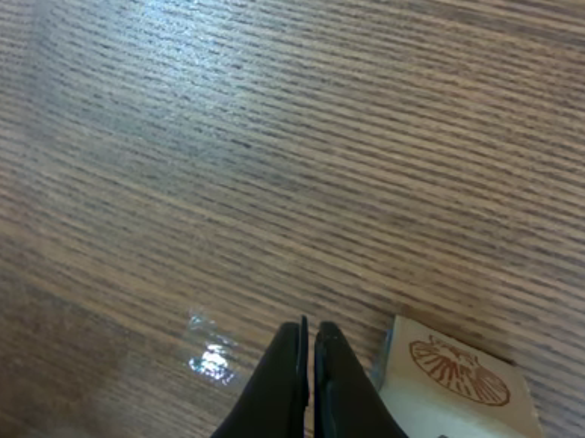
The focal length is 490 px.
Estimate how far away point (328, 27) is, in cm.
11.4
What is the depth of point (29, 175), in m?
0.139
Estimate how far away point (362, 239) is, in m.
0.117
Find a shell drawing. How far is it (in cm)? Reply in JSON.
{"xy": [451, 364], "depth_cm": 10.1}
